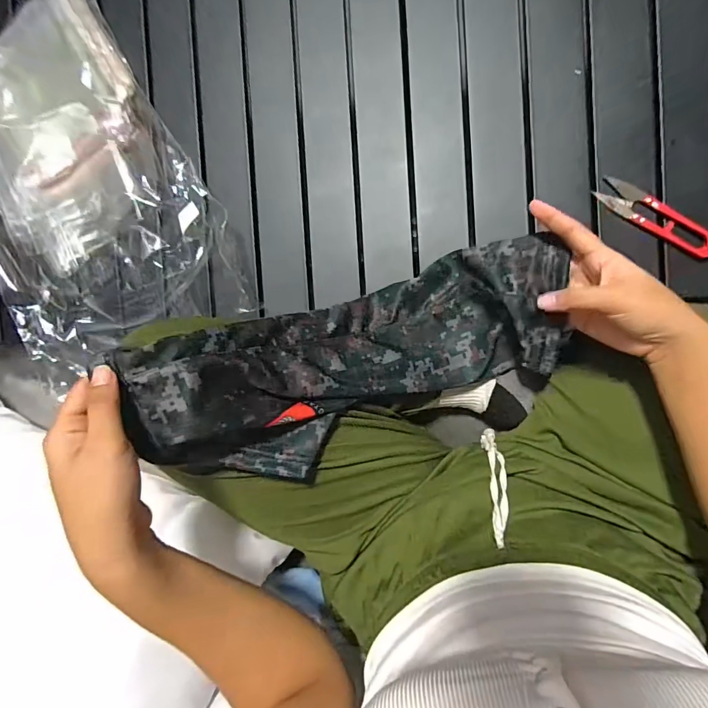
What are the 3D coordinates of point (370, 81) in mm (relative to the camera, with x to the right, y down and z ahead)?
(18, -287, 422)

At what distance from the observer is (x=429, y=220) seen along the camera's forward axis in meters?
0.420

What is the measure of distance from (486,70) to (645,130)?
164 millimetres

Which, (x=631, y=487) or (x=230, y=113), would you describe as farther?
(x=230, y=113)

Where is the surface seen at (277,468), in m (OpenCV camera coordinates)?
(-0.065, 0.098, 0.339)

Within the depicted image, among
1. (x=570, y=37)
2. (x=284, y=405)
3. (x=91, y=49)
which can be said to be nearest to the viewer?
(x=284, y=405)

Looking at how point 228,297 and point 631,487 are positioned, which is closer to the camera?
point 631,487

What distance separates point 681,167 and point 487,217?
0.179m

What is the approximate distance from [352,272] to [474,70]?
0.238 m

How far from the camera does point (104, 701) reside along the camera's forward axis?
0.348m

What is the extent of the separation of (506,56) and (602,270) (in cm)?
24.8

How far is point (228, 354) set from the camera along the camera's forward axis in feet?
1.050

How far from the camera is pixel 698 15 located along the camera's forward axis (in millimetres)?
369

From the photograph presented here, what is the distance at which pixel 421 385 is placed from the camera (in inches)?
16.23

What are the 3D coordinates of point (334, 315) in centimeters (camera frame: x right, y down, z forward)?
(-1.9, -3.8, 39.9)

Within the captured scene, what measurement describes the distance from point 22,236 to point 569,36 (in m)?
0.624

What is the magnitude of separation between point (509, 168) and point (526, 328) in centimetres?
16.9

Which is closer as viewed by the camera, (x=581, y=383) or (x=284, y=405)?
(x=284, y=405)

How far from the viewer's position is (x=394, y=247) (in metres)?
0.426

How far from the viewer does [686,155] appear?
37.2 centimetres

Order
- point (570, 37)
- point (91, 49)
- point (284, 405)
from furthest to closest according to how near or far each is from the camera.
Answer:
1. point (91, 49)
2. point (570, 37)
3. point (284, 405)

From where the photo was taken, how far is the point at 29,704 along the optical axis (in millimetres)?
340

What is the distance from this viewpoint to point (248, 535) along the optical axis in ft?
1.365
